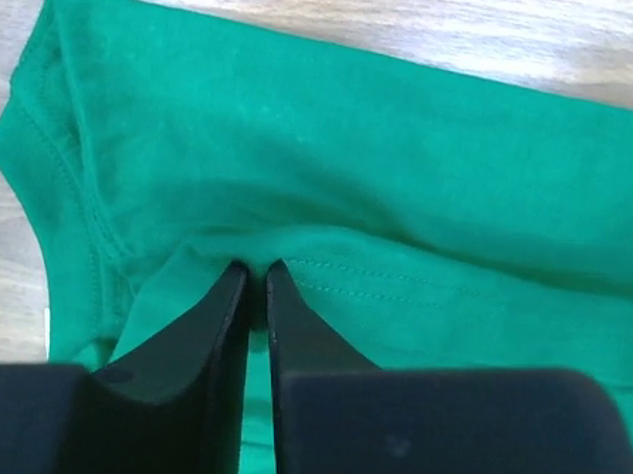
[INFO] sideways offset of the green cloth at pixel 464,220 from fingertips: 0.073 metres to the right.
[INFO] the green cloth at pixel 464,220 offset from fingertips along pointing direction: 0.043 metres.
